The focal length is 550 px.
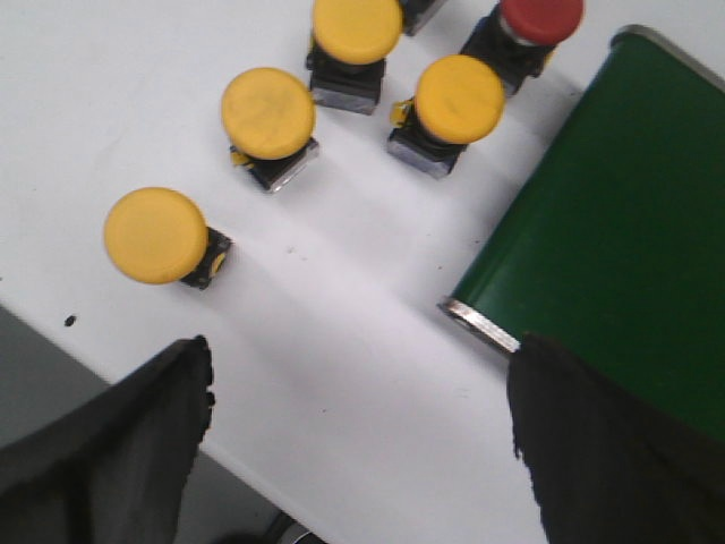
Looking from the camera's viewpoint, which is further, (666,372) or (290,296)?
(290,296)

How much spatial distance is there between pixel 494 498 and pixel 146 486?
24.7 centimetres

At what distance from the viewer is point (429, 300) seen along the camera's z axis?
0.981 feet

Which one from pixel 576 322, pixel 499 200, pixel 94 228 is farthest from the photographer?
pixel 499 200

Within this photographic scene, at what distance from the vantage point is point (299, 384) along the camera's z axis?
0.940 ft

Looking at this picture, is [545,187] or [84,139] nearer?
[545,187]

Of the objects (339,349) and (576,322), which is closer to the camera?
(576,322)

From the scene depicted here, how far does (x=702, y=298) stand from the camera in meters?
0.242

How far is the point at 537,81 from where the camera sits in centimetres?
31.8

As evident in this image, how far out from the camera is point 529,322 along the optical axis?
23.1cm

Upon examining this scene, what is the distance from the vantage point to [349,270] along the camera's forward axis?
29.6 centimetres

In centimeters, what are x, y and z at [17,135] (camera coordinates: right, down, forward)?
(-17.6, -5.7, 28.5)

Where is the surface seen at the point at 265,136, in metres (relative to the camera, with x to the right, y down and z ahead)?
(-0.039, -0.044, 0.223)

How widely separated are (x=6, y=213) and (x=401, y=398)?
22.1 centimetres

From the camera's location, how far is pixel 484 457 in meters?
0.293

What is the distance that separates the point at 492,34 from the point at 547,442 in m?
0.219

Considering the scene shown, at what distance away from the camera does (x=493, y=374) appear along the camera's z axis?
299 mm

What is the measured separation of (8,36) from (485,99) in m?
0.247

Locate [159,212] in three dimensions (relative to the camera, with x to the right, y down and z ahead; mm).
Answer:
(-79, -13, 215)

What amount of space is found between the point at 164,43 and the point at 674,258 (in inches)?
10.72

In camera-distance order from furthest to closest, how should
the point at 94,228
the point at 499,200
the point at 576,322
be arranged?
the point at 499,200 > the point at 94,228 > the point at 576,322

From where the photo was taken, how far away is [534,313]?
0.232 meters

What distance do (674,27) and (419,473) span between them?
29.4 cm
